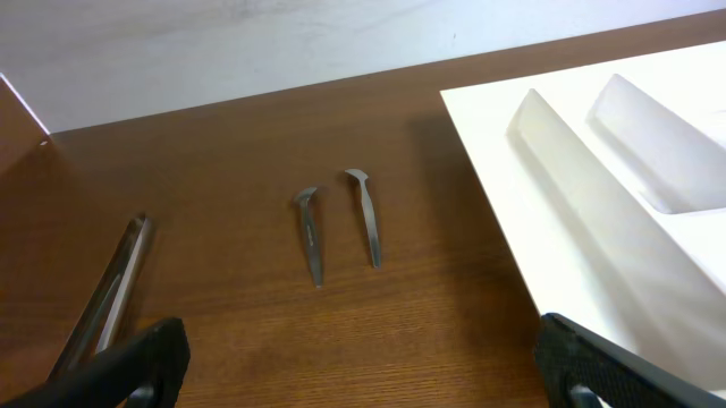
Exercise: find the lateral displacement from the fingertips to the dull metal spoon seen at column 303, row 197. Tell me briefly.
From here, 62 millimetres left.

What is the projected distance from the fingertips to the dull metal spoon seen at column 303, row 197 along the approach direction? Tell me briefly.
269 millimetres ahead.

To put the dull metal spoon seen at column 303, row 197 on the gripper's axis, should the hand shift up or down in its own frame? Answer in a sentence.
It's down.

